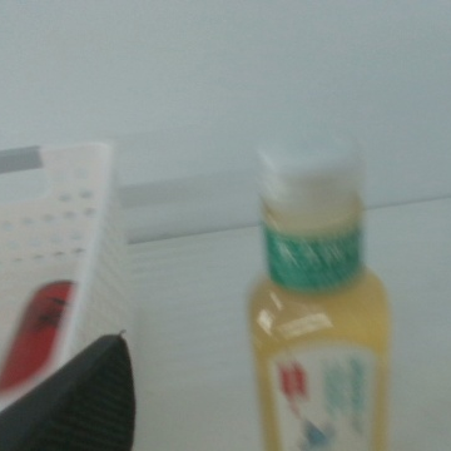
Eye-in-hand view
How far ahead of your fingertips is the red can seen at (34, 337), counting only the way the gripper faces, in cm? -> 24.3 centimetres
